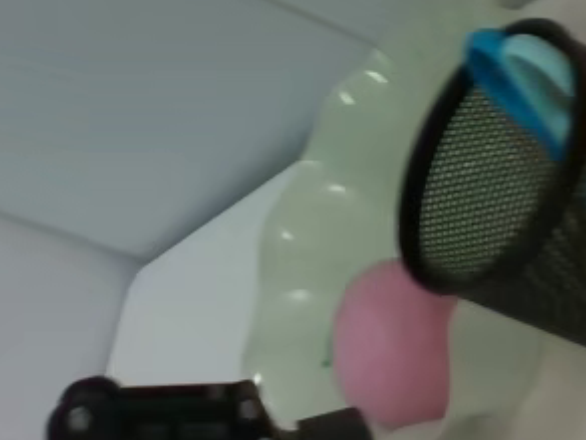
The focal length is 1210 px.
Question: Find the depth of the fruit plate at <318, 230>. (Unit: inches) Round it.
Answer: 23 inches

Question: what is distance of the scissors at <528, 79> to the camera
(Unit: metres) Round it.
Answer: 0.34 metres

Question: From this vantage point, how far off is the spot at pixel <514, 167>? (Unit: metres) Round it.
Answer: 0.38 metres

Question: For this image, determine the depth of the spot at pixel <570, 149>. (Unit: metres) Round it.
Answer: 0.31 metres

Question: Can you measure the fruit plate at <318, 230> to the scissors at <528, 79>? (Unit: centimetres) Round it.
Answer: 25 centimetres

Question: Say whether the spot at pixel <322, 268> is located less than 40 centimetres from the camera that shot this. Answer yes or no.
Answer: no

